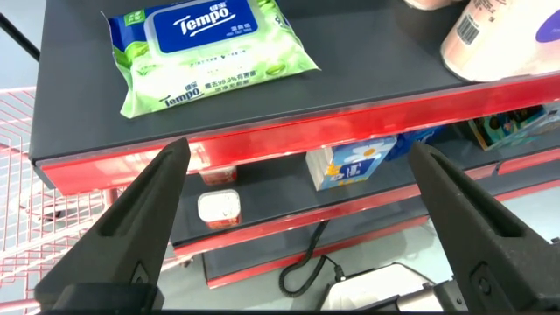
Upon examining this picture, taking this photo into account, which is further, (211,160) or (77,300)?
(211,160)

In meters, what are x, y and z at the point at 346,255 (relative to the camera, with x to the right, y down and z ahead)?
(0.255, 0.377, 1.175)

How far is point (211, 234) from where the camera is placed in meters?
0.66

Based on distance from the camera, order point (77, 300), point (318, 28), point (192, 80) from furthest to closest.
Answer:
1. point (318, 28)
2. point (192, 80)
3. point (77, 300)

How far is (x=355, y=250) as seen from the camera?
1.19 m

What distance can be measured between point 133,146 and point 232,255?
2.680 feet

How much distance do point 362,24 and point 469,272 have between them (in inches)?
14.26

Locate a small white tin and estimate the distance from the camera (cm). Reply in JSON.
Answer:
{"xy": [219, 208], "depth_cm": 60.4}

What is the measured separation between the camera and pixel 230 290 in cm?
109.8

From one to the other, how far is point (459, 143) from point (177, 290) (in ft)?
3.54

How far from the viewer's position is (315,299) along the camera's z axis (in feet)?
3.60

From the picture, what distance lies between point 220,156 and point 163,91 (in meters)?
0.08

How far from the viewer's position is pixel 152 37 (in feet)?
0.91

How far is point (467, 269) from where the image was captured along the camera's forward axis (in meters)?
0.09

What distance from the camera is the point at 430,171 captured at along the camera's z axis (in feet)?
0.34

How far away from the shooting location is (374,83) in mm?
333

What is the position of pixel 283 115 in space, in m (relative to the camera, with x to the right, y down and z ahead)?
(0.001, -0.049, 0.306)

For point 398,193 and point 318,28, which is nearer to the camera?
point 318,28
